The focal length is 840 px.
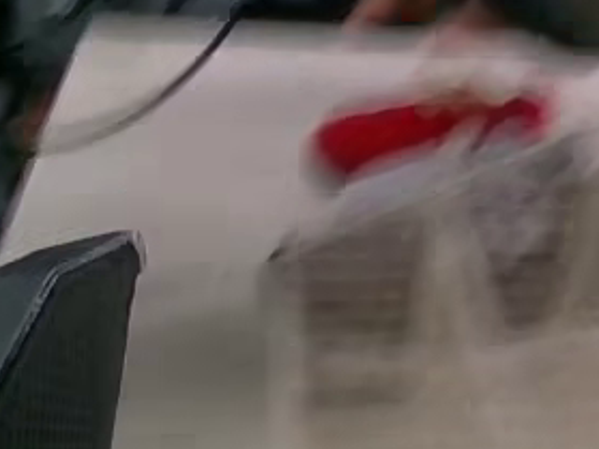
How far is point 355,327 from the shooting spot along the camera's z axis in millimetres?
420

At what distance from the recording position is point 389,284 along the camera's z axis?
403 millimetres

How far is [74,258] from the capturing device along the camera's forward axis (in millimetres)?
86

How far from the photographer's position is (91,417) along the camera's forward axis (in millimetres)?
86

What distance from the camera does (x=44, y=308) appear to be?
7.6 cm

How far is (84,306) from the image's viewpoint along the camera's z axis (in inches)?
3.37

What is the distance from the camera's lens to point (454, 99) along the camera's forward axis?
1.928 ft

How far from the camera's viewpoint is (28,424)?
0.236 feet

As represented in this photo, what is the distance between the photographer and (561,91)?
2.211ft
